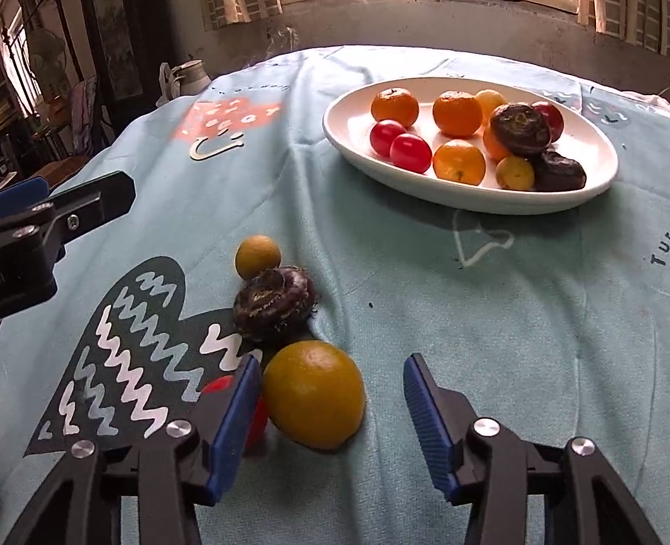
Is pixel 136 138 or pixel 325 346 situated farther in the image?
pixel 136 138

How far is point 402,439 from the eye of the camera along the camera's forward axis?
120mm

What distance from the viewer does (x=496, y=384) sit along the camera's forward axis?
0.128 m

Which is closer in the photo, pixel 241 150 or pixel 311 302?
pixel 311 302

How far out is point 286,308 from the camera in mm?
153

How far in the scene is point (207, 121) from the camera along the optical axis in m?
0.386

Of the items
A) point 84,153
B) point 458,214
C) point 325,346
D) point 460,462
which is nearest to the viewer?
point 460,462

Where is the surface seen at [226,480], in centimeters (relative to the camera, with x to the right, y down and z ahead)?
(-2.8, 5.4, 7.5)

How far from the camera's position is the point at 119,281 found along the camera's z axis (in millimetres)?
207

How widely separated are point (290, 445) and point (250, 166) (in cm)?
23.6

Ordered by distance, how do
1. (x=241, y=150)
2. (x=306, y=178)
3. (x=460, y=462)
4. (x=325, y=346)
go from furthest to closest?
(x=241, y=150), (x=306, y=178), (x=325, y=346), (x=460, y=462)

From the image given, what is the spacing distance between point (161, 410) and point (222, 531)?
0.215 ft

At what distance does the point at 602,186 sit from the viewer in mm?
163

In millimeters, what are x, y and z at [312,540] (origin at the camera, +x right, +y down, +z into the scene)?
(-8, 97, 95)

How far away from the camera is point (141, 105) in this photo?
4.386 feet

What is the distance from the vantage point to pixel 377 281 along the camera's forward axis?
180 millimetres

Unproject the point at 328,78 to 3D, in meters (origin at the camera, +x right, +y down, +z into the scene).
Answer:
(-0.010, -0.277, 0.433)

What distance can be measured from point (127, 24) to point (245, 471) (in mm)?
1797

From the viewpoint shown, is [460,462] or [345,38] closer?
[460,462]

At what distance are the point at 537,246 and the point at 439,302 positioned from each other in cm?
7.6

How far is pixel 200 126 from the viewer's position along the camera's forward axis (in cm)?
37.4

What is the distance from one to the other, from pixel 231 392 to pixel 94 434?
0.341 ft

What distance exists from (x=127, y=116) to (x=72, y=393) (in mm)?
1845
